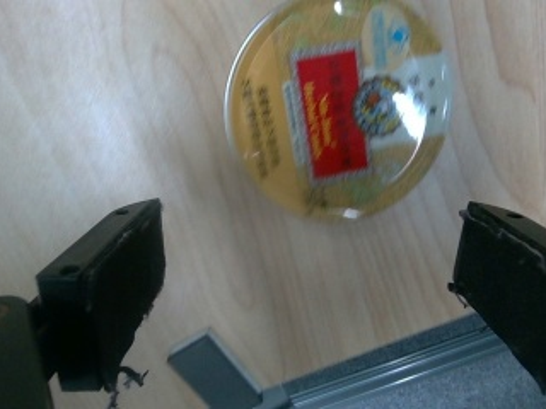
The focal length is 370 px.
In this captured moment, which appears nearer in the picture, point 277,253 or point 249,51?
point 249,51

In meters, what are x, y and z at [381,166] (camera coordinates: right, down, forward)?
(0.035, -0.012, 0.118)

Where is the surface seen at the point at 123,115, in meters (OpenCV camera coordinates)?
(-0.050, -0.030, 0.124)

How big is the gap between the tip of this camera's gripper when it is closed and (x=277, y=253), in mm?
39

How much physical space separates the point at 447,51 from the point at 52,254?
162mm

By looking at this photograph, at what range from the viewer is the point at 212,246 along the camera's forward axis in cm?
14.3

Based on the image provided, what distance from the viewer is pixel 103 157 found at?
0.419ft

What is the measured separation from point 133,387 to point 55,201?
86mm

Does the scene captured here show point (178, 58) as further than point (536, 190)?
No

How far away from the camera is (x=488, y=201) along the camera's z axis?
0.509 ft

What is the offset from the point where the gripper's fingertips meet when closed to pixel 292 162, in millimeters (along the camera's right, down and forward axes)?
(-3, -19, 2)

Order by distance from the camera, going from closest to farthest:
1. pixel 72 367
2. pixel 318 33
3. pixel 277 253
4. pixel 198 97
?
pixel 72 367, pixel 318 33, pixel 198 97, pixel 277 253

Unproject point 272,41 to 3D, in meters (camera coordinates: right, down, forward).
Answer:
(0.000, -0.045, 0.103)

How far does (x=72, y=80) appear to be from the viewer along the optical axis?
11.9 cm

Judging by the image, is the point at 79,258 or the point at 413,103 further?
the point at 413,103

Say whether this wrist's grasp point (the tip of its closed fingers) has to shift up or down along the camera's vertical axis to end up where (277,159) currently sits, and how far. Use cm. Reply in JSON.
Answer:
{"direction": "up", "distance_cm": 2.0}

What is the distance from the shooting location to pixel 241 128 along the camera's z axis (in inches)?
4.31

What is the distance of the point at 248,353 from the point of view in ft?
0.529

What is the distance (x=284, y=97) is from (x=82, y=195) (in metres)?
0.079

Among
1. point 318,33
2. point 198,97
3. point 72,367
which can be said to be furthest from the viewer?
point 198,97

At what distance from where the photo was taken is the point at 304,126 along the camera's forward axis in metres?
0.111

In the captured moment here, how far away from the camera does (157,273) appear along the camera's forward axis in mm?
92

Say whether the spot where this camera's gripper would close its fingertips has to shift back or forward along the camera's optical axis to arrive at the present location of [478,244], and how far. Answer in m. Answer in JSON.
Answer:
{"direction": "back", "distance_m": 0.027}

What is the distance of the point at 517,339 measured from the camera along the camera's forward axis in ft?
0.245

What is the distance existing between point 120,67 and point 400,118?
0.298ft

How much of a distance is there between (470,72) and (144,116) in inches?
4.68

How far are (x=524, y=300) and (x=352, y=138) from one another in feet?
0.205
